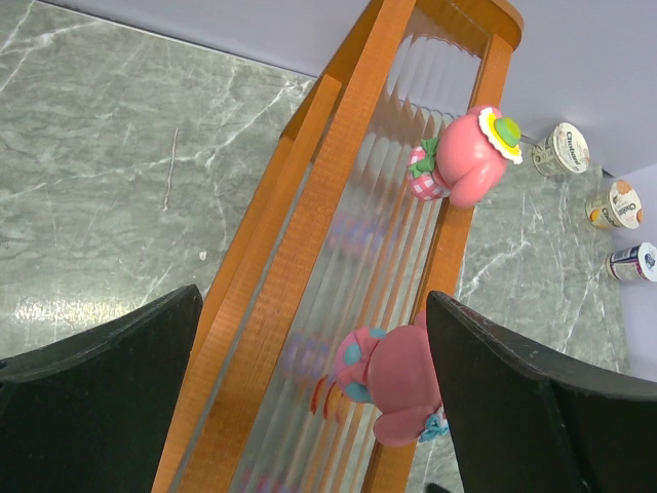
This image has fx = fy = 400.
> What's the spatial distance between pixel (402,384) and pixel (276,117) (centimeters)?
45.8
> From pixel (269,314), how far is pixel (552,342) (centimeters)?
64.3
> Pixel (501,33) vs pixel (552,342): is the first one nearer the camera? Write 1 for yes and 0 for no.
1
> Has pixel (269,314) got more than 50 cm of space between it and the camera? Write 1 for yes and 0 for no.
0
